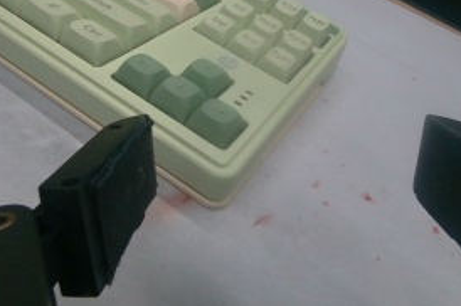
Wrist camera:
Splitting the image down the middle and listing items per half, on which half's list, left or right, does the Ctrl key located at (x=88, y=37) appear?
left
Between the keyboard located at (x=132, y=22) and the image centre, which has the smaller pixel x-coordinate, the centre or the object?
the object
